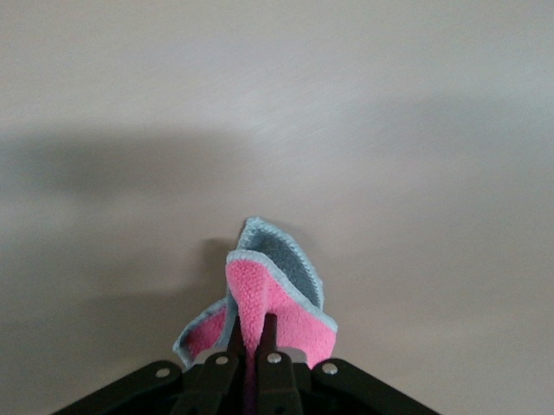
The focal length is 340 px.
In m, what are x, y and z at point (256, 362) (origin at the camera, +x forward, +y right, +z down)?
(0.123, -0.008, 0.057)

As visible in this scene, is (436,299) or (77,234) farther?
(436,299)

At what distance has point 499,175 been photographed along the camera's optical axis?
20.4 cm

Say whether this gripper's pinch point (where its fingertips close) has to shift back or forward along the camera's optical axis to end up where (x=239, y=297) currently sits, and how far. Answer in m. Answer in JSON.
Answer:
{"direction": "back", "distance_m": 0.020}

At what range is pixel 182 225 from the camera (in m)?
0.165

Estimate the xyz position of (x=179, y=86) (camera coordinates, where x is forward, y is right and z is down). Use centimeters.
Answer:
(15.3, -4.6, -5.7)

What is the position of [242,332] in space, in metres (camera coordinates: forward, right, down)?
(0.136, -0.015, 0.050)

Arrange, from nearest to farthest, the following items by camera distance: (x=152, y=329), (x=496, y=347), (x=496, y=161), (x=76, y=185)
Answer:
(x=76, y=185), (x=152, y=329), (x=496, y=161), (x=496, y=347)

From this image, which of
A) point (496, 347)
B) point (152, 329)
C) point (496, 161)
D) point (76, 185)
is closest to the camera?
point (76, 185)

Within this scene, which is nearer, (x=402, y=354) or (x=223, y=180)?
(x=223, y=180)

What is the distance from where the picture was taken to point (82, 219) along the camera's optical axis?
0.155m

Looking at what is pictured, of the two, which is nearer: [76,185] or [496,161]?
[76,185]

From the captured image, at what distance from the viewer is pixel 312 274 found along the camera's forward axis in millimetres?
180

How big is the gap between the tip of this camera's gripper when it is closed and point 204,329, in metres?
0.027

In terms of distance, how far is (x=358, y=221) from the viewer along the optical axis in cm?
18.8

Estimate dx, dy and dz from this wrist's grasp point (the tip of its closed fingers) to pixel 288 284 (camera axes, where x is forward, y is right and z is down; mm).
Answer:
(2, 15, -22)

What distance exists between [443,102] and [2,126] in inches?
8.45

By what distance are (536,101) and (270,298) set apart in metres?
0.194

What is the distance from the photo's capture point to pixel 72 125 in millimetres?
147

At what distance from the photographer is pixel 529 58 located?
0.191m

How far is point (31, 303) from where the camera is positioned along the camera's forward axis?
15.6 centimetres

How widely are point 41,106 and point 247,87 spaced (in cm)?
9.0

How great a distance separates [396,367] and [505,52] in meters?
0.200

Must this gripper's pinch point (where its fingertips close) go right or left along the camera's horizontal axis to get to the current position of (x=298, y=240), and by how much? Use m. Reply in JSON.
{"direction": "right", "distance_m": 0.021}

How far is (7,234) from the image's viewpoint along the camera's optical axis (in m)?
0.149

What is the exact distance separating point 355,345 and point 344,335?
0.011 metres

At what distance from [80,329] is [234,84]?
142 mm
